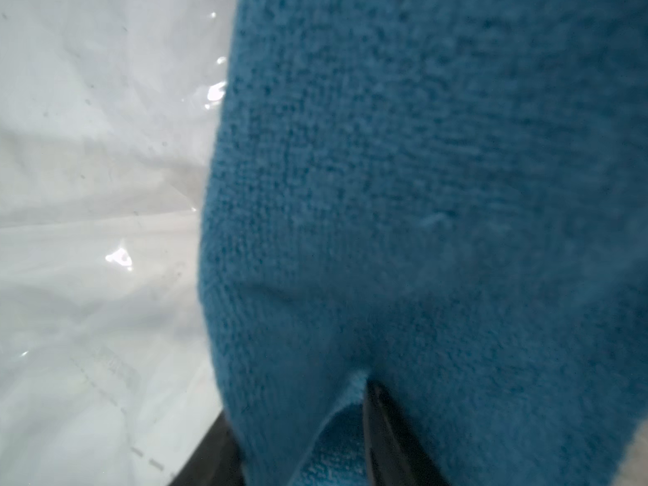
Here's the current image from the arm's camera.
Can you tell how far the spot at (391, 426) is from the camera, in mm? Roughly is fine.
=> 74 mm
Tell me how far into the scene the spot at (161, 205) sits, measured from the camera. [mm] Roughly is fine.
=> 108 mm
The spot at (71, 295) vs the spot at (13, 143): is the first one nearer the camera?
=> No
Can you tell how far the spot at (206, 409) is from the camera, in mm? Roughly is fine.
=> 156 mm
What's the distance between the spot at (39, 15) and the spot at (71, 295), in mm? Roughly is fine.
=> 106 mm
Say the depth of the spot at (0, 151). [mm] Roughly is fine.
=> 105 mm
